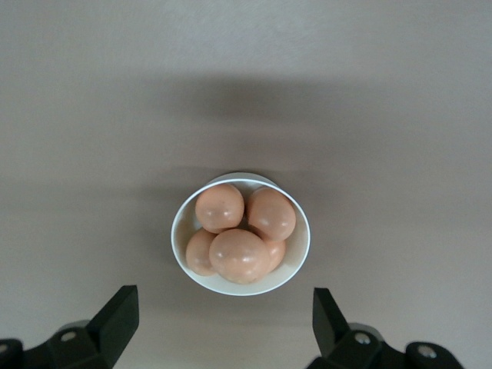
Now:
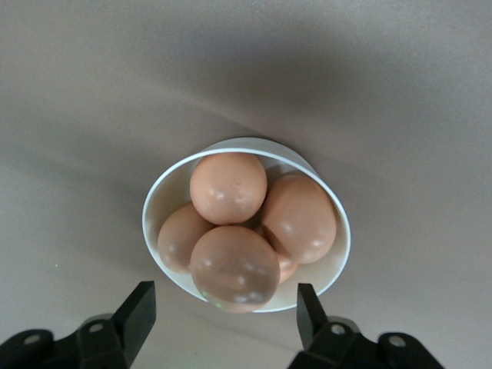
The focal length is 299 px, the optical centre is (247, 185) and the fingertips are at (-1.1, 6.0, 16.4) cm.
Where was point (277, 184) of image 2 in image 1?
[250, 198]
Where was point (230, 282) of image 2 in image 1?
[239, 263]
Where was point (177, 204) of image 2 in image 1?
[191, 233]
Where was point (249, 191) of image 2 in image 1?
[232, 205]
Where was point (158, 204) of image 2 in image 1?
[180, 235]
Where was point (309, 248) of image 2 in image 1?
[280, 229]
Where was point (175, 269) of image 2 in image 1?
[204, 273]
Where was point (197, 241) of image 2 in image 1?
[209, 246]
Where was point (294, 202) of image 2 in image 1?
[263, 204]
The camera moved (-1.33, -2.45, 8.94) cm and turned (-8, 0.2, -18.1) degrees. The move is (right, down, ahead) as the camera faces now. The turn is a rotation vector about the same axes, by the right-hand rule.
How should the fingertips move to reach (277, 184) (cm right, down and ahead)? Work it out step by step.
Same point in image 1: (250, 198)
Lens distortion: small
With the camera's turn undone = (250, 198) rotated by (8, -0.2, 18.1) degrees = (251, 157)
Disparity in y = 157 − 184 = -27 px
Pixels from centre = 157 − 185 = -28 px
Depth = (focal length × move down − pixels from centre × move ahead) / disparity = (299 × (-2.45) − (-28) × 8.94) / (-27) = (-732.55 − (-250.32)) / (-27) = -482.23 / (-27) = 17.9 cm
Right of the camera = (x − centre x) × depth / focal length = (277 − 247) × 17.9 / 299 = 1.8 cm
Down from the camera = (y − centre y) × depth / focal length = (184 − 185) × 17.9 / 299 = -0.1 cm
Offset = (right, down, depth) − fingertips = (1.8, -0.1, 17.9) − (-1.1, 6.0, 16.4) = (2.9, -6.1, 1.5) cm
Between the fingers? no
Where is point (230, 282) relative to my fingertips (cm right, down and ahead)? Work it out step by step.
Same point in image 1: (239, 263)
Lens distortion: small
With the camera's turn undone = (239, 263) rotated by (8, -0.2, 18.1) degrees = (221, 214)
Disparity in y = 214 − 282 = -68 px
Pixels from centre = 214 − 185 = 29 px
Depth = (focal length × move down − pixels from centre × move ahead) / disparity = (299 × (-2.45) − 29 × 8.94) / (-68) = (-732.55 − 259.26) / (-68) = -991.81 / (-68) = 14.6 cm
Right of the camera = (x − centre x) × depth / focal length = (230 − 247) × 14.6 / 299 = -0.8 cm
Down from the camera = (y − centre y) × depth / focal length = (282 − 185) × 14.6 / 299 = 4.7 cm
Offset = (right, down, depth) − fingertips = (-0.8, 4.7, 14.6) − (-1.1, 6.0, 16.4) = (0.3, -1.3, -1.8) cm
Between the fingers? maybe
